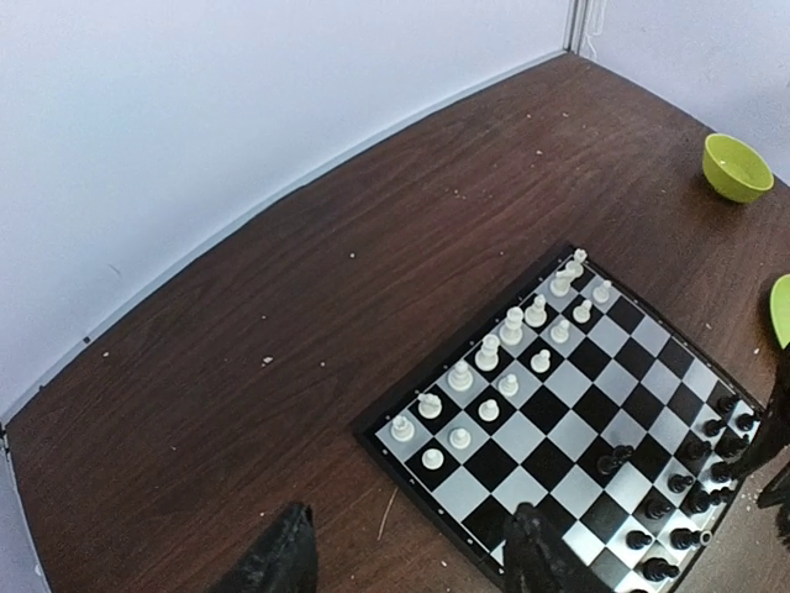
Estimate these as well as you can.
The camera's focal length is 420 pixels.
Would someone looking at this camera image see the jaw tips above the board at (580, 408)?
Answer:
No.
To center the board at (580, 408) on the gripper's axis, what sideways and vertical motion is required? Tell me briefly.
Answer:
Move the gripper 14.0cm right and 11.7cm down.
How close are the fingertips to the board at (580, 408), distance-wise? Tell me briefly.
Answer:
approx 26.4cm
